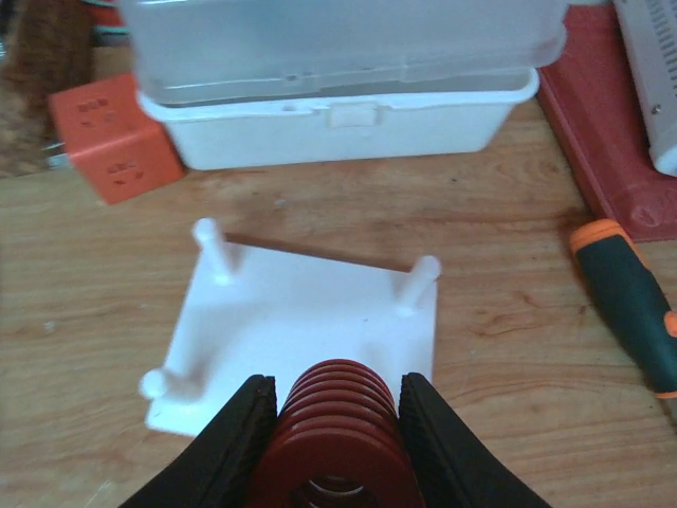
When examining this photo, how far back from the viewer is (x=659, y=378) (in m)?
0.256

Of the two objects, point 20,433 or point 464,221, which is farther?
point 464,221

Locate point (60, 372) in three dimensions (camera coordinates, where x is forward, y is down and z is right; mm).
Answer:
(251, 74, -169)

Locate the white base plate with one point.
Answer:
(307, 318)

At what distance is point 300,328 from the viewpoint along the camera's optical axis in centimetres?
25.7

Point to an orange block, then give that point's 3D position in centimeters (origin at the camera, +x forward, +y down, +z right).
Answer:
[114, 138], at (25.5, -7.1, -13.8)

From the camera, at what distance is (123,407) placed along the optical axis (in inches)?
9.62

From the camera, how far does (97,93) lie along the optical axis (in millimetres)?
268

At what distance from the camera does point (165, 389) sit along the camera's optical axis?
0.184 metres

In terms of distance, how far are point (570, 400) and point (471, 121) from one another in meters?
0.201

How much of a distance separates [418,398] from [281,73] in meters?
0.218

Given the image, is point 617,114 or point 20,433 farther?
point 617,114

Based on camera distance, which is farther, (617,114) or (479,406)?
(617,114)

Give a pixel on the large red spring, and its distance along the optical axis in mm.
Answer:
(339,418), 78 mm

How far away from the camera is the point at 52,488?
225mm

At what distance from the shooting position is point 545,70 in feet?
1.139

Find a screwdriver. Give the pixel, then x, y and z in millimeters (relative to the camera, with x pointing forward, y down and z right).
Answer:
(628, 302), at (262, 32, 189)

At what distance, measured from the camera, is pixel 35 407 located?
24.2 cm

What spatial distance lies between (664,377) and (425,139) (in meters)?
0.221

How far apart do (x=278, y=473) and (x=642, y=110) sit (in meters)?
0.358

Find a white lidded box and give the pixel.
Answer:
(339, 95)

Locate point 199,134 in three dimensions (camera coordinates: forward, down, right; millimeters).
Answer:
(273, -78, -90)
